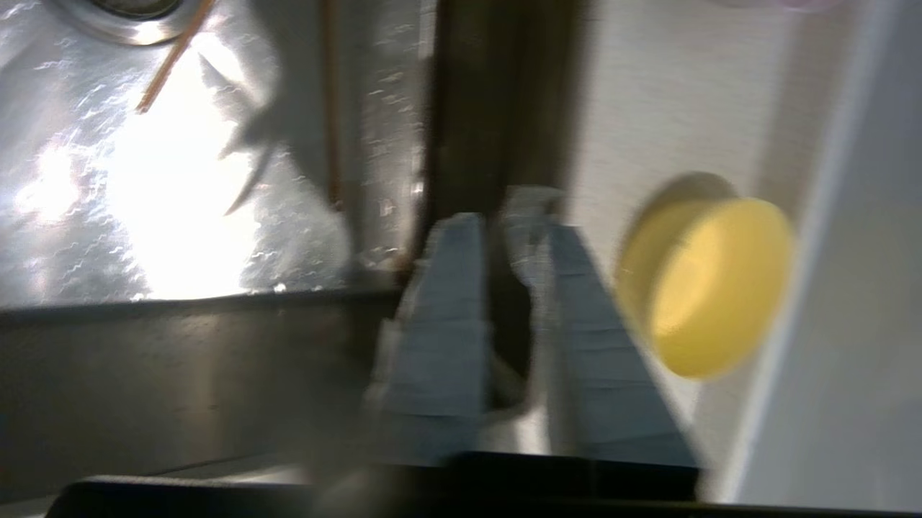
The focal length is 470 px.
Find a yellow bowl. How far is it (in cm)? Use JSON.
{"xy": [712, 284], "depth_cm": 32.1}
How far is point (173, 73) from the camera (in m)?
0.36
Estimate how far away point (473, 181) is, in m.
0.37
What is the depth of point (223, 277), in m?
0.40
